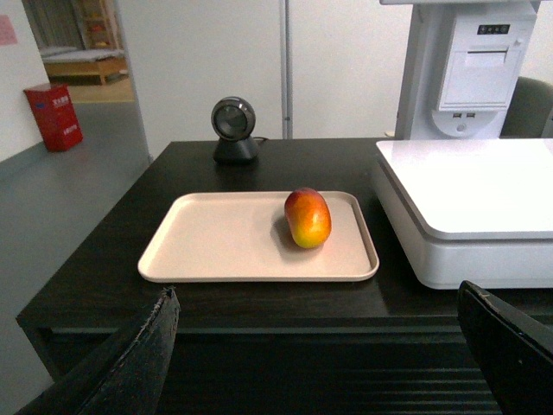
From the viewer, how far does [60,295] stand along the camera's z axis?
0.412 metres

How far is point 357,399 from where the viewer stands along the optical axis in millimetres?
409

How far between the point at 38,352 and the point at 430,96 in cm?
69.9

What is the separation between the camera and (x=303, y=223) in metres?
0.451

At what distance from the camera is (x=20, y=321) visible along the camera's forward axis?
388 mm

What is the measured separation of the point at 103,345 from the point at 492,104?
2.263 feet

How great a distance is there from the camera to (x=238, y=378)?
1.308 ft

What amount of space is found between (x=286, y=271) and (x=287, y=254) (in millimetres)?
34

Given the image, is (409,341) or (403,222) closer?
(409,341)

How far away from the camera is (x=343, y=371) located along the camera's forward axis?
38.9 centimetres

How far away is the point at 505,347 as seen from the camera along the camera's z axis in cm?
8.0

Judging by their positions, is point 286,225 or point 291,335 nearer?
point 291,335

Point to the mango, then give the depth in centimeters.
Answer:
(308, 217), 45.4 centimeters

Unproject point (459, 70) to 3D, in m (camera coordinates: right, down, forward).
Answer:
(0.284, -0.238, 0.566)

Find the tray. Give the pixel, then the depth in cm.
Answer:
(217, 242), 49.4 cm

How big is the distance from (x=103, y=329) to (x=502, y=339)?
41.6 cm

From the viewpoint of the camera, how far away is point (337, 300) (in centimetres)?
39.6

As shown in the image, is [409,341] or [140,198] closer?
[409,341]

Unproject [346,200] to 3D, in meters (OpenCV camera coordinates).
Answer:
(0.102, -0.025, 0.582)
